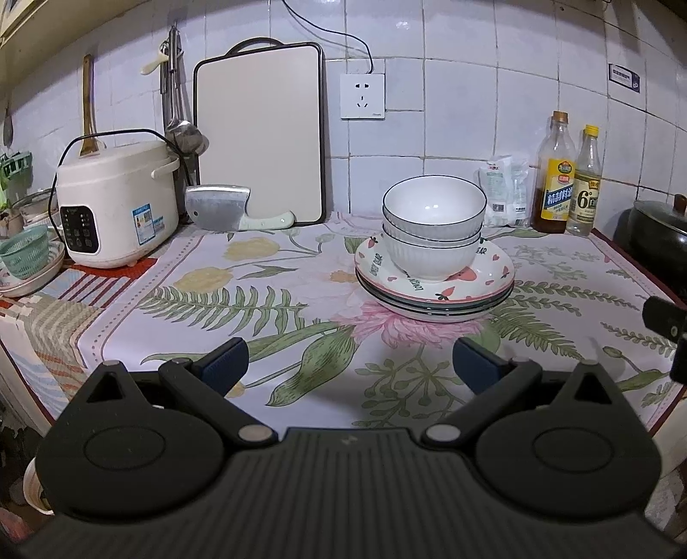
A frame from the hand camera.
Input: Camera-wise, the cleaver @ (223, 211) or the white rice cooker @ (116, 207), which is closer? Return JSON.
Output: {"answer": "white rice cooker"}
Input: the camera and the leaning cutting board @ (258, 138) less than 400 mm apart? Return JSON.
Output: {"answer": false}
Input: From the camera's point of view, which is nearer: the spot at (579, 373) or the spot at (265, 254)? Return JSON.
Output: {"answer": "spot at (579, 373)"}
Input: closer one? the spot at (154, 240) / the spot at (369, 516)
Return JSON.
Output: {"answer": "spot at (369, 516)"}
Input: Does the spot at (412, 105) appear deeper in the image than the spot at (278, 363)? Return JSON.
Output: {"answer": true}
